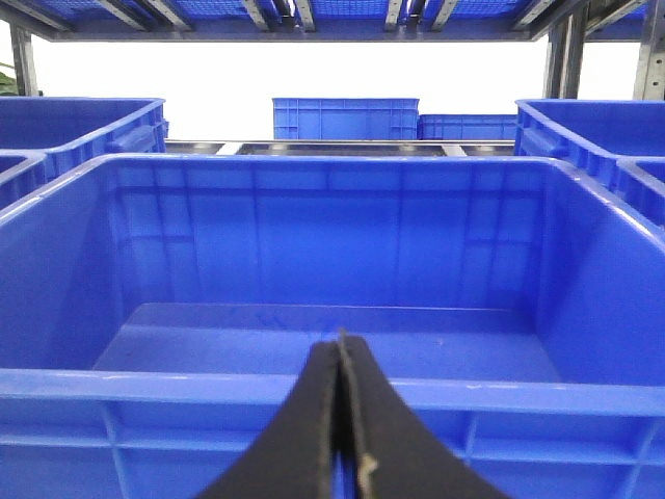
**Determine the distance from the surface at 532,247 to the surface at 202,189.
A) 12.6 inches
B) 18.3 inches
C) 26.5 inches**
A

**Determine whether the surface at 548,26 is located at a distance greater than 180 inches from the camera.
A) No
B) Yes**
A

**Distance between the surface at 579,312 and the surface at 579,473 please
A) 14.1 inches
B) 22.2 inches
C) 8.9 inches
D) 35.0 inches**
C

